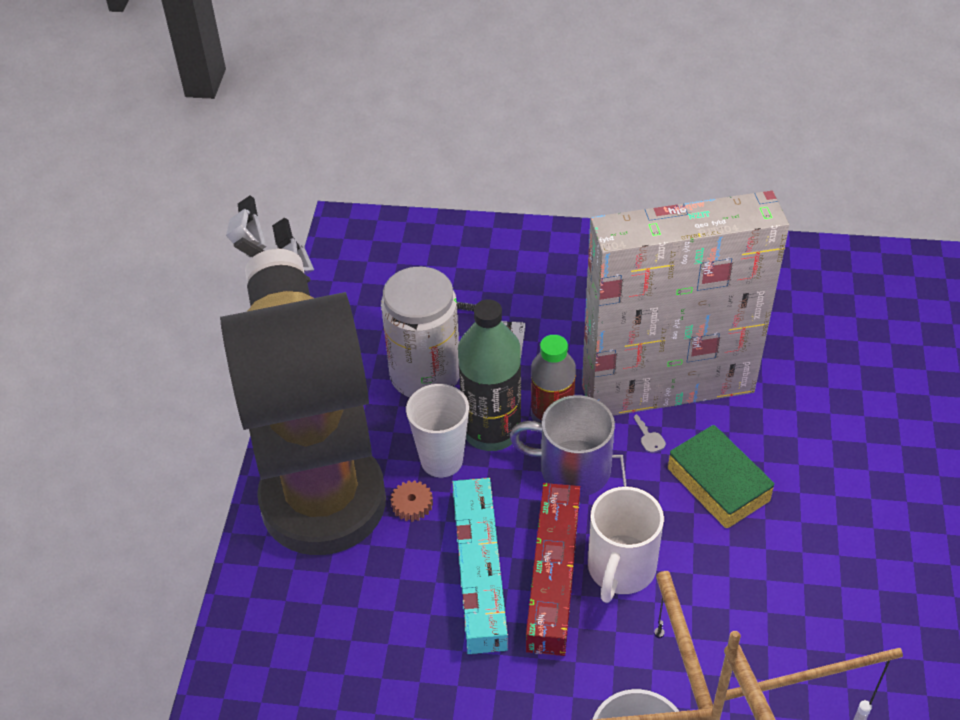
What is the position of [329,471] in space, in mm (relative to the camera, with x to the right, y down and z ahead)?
(-159, 118, 1409)

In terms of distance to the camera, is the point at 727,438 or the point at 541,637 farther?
the point at 727,438

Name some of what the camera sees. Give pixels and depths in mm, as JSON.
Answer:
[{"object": "mug", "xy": [625, 527], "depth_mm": 1462}, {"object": "box", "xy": [680, 301], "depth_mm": 1452}]

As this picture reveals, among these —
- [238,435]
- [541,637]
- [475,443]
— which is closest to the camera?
[541,637]

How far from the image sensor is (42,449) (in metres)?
2.56

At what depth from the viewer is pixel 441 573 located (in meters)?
1.45

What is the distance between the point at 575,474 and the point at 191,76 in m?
2.04

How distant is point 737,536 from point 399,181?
172.5 centimetres

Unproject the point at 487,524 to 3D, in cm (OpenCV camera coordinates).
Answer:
(0.8, 17.9, 145.2)

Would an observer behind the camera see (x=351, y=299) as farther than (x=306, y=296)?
Yes

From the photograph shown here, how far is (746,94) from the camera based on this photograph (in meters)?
3.19

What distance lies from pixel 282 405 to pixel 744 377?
0.62m

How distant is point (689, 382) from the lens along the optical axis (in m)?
1.56

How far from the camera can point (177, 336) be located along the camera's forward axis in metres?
2.74

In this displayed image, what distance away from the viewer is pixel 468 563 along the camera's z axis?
142.1 cm

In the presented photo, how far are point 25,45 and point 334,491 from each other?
7.822ft

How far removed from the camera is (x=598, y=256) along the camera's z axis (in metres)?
1.40

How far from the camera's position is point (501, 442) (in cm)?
154.9
